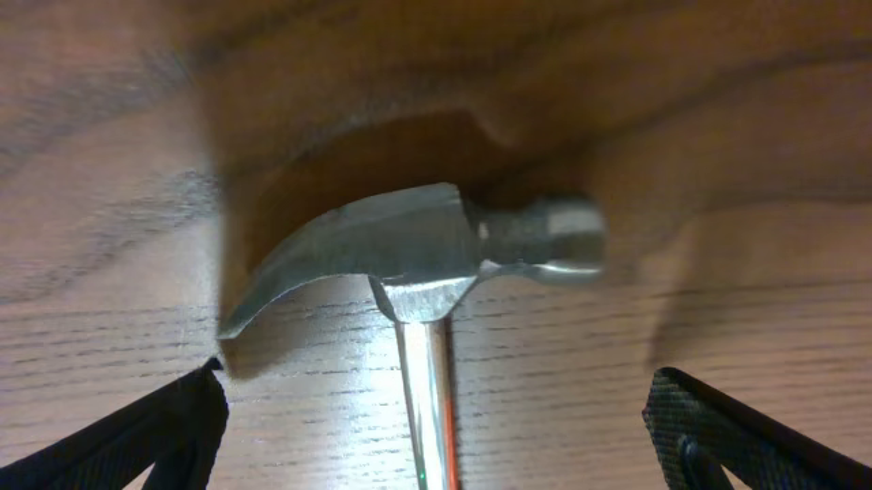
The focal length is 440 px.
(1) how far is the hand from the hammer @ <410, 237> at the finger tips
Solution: 4.1 centimetres away.
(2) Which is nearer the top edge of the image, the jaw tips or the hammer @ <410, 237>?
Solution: The hammer @ <410, 237> is nearer the top of the image than the jaw tips.
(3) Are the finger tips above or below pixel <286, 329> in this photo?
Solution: The finger tips appear below pixel <286, 329> in the photo.
